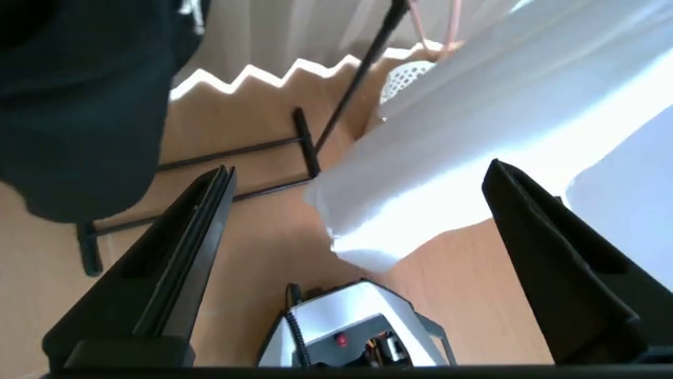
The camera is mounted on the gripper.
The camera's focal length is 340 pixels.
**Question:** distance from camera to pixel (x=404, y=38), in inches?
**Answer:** 54.7 in.

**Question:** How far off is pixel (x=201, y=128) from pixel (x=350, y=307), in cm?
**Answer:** 81.2 cm.

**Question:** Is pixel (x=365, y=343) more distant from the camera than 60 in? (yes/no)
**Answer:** No.

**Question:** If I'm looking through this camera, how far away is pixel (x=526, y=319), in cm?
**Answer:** 137.5 cm.

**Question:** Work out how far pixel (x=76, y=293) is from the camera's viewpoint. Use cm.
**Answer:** 101.8 cm.

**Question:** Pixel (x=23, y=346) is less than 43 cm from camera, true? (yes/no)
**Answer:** No.

